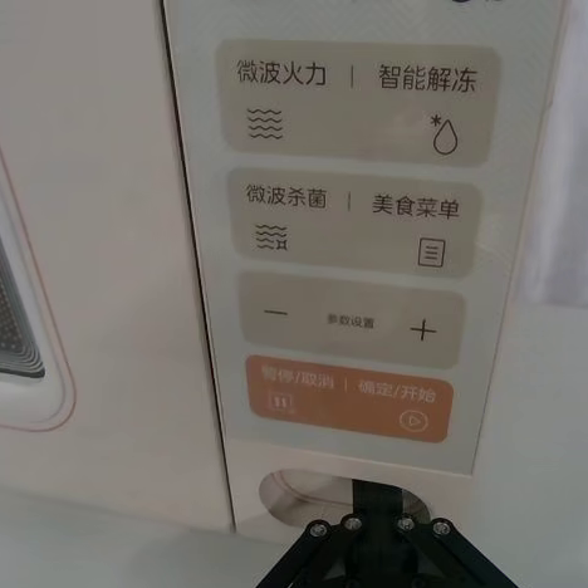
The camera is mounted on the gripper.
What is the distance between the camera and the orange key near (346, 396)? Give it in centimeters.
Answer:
14.1 centimeters.
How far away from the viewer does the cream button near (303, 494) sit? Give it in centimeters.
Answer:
16.7 centimeters.
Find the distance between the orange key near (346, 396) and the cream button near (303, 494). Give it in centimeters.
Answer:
4.9 centimeters.
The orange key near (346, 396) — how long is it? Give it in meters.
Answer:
0.059 meters.
